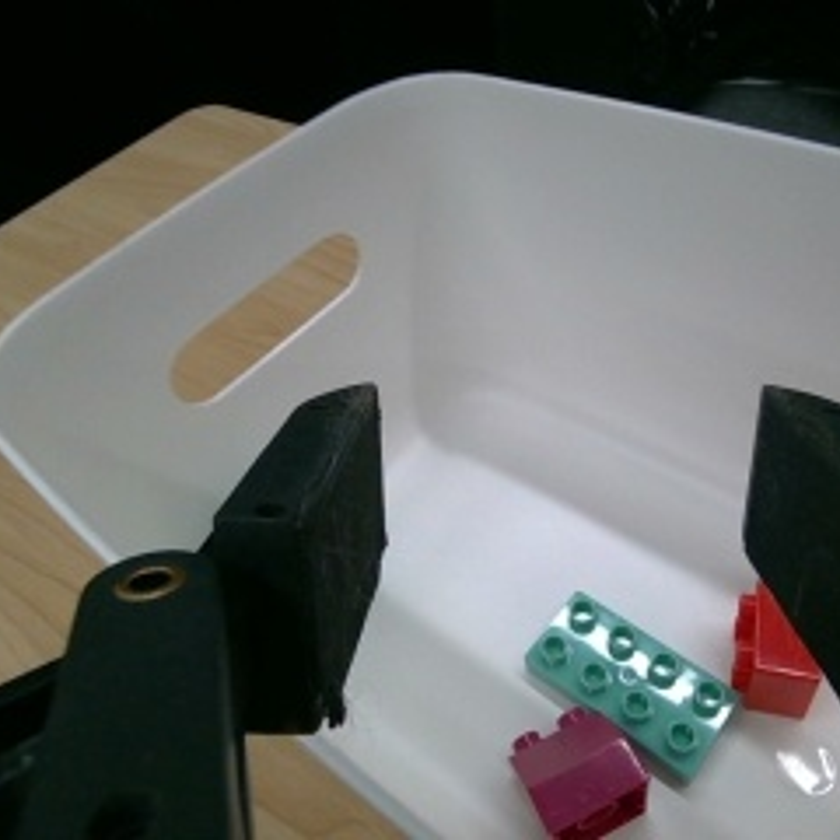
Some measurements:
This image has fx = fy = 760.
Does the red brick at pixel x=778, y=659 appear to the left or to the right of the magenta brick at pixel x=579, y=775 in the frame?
right

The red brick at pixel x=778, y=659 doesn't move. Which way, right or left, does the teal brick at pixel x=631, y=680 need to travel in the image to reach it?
right

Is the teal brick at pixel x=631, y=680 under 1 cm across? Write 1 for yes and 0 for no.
0

